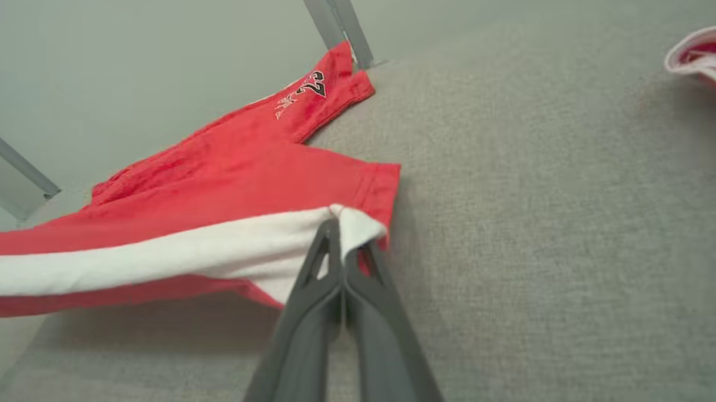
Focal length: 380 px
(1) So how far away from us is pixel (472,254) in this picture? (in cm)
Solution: 17.6 cm
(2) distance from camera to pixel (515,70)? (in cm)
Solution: 27.1 cm
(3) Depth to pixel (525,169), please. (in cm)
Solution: 19.8 cm
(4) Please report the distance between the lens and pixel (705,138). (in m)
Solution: 0.171 m
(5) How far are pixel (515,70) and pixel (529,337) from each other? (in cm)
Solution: 19.6 cm
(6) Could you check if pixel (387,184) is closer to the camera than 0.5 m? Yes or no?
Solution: yes
